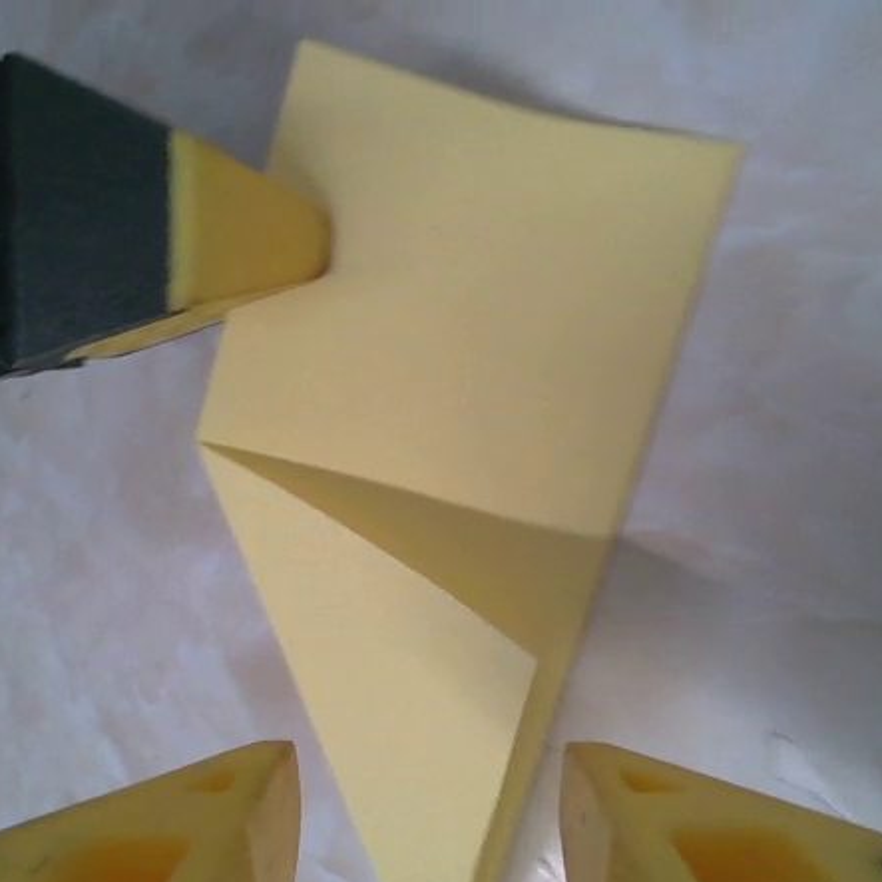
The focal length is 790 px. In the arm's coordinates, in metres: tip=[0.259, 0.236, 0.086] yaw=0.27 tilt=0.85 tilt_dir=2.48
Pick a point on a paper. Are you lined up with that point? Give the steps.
Paper: pixel (429, 423)
Spot straight below the gripper: (644, 725)
Gap right in the image ≈ -0.040 m
Gap up in the image ≈ 0.066 m
Image right, in the arm's axes = (cos(yaw), sin(yaw)) = (cos(0.27), sin(0.27)) = (0.964, 0.267)
Image up, in the arm's axes = (-sin(yaw), cos(yaw)) = (-0.267, 0.964)
Move = gap right × image right + gap up × image up = -0.040 × (0.964, 0.267) + 0.066 × (-0.267, 0.964) = (-0.056, 0.053) m
Target = tip + move = (0.259, 0.236) + (-0.056, 0.053) = (0.203, 0.289) m
Distance to move = √((-0.056)² + 0.053²) = 0.077 m
Lined up (within 0.02 m)? 0.077 ≥ 0.02, so no
